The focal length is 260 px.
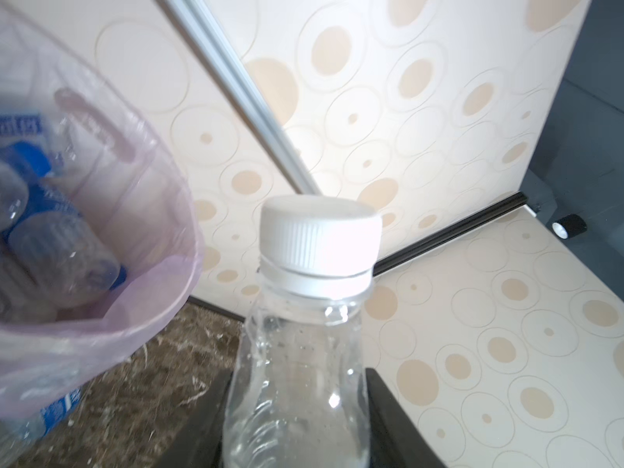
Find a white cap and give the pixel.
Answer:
(319,239)

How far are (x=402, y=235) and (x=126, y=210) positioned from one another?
0.71 meters

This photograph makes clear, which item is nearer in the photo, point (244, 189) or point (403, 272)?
point (244, 189)

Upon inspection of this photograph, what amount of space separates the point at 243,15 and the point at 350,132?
0.24 m

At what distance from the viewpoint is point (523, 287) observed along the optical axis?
0.73 m

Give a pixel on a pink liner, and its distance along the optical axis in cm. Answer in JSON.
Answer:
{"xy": [167, 283], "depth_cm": 22.8}

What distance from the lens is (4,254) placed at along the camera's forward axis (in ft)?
0.70

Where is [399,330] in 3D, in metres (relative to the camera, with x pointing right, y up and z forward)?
(0.260, -0.270, 0.802)

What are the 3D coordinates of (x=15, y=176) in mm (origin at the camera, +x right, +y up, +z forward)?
(-240, 43, 196)

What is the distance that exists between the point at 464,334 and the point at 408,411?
245 mm

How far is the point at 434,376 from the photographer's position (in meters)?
0.72

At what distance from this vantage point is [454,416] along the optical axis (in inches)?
26.44

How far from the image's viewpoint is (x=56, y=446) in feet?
1.06

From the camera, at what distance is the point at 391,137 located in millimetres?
518

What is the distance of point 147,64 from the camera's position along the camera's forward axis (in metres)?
0.32

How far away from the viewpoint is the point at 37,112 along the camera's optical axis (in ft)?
0.77

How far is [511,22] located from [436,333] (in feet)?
2.17

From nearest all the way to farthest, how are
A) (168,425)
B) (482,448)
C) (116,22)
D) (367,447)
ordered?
(367,447) → (116,22) → (168,425) → (482,448)

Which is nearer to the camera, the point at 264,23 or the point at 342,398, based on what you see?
the point at 342,398
